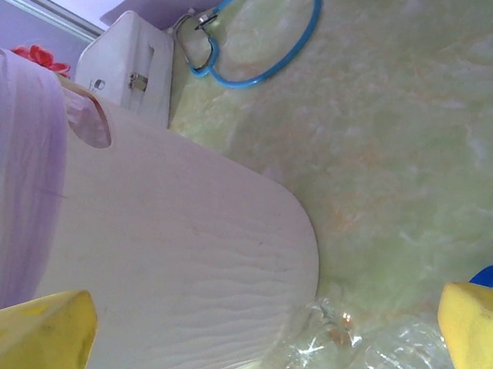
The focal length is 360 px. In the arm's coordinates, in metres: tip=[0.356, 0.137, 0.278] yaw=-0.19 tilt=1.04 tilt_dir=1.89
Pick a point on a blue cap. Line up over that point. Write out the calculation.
Blue cap: pixel (490, 277)
Spot straight below the gripper: (482, 311)
Offset right in the image ≈ 0.016 m
Offset up in the image ≈ 0.021 m
Image right, in the arm's axes = (cos(yaw), sin(yaw)) = (cos(-0.19), sin(-0.19)) = (0.982, -0.189)
Image up, in the arm's axes = (-sin(yaw), cos(yaw)) = (0.189, 0.982)
Move = offset right × image right + offset up × image up = 0.016 × (0.982, -0.189) + 0.021 × (0.189, 0.982) = (0.020, 0.018) m
Target = tip + move = (0.356, 0.137) + (0.020, 0.018) = (0.376, 0.155) m
Length of the move = √(0.020² + 0.018²) = 0.027 m
Lined up to begin with (within 0.02 m)? 0.027 ≥ 0.02, so no
